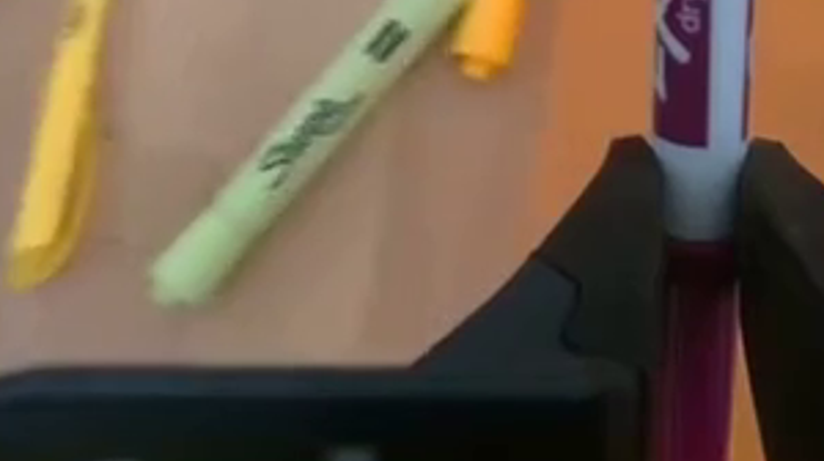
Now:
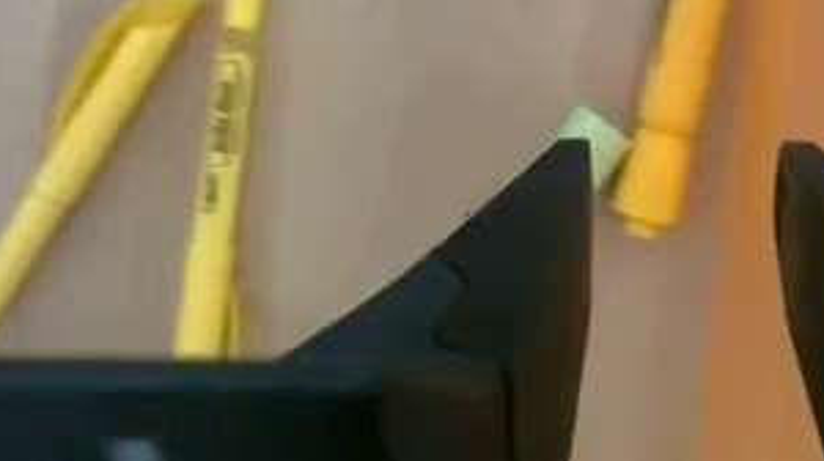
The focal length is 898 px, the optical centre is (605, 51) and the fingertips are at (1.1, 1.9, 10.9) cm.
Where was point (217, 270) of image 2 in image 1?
[77, 89]
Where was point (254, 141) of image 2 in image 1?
out of view
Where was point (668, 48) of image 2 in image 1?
out of view
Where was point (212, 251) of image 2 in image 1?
[74, 71]
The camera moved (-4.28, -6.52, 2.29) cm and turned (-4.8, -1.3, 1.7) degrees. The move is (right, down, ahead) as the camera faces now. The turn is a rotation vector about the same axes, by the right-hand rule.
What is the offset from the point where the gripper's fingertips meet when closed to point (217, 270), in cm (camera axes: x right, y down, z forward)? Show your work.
In image 1: (77, 89)
Lens distortion: small
Without the rotation = (77, 89) rotated by (4.8, 1.3, -1.7) degrees = (105, 29)
Disparity in y = 29 - 270 = -241 px
Pixels from centre = 29 - 51 = -22 px
Depth = (focal length * move down - pixels from centre * move ahead) / disparity = (898 * (-6.52) - (-22) * 2.29) / (-241) = (-5854.96 - (-50.38)) / (-241) = -5804.58 / (-241) = 24.1 cm
Right of the camera = (x - centre x) * depth / focal length = (217 - 605) * 24.1 / 898 = -10.4 cm
Down from the camera = (y - centre y) * depth / focal length = (270 - 51) * 24.1 / 898 = 5.9 cm
Offset = (right, down, depth) - fingertips = (-10.4, 5.9, 24.1) - (1.1, 1.9, 10.9) = (-11.5, 4.0, 13.2) cm
Between the fingers? no
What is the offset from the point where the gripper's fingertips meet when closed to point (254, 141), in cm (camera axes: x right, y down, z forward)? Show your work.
In image 1: out of view, so can't triangulate
Depth ≈ 24.3 cm
Right of the camera = (x - centre x) * depth / focal length = (254 - 605) * 24.3 / 898 = -9.5 cm
Down from the camera = (y - centre y) * depth / focal length = (141 - 51) * 24.3 / 898 = 2.4 cm
Offset = (right, down, depth) - fingertips = (-9.5, 2.4, 24.3) - (1.1, 1.9, 10.9) = (-10.6, 0.5, 13.4) cm
Between the fingers? no
